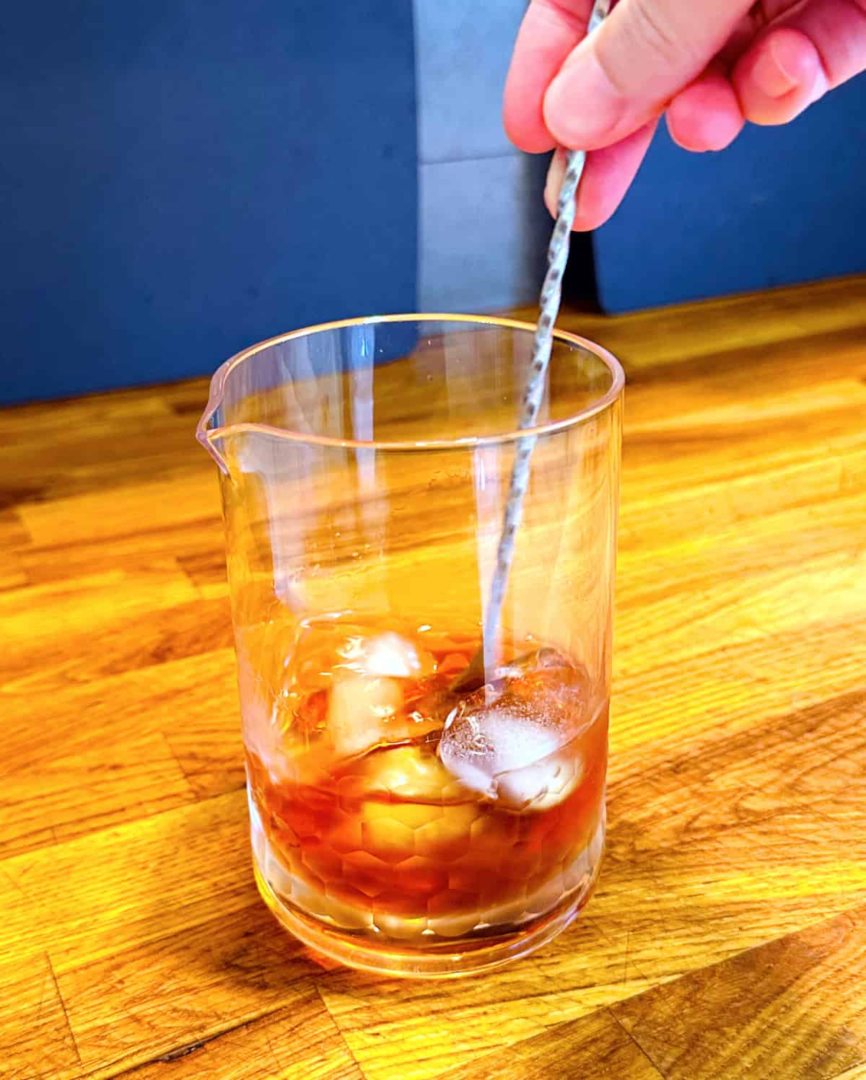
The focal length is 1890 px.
How broad is the ice cube at x=516, y=742? Give it in millimetres.
About 31 mm.
Distance of the glass rim at x=409, y=445 from the lens? Give it in millimetres.
About 403 mm.
depth from camera for the ice cube at x=516, y=742
Give it in millimetres.
About 437 mm.
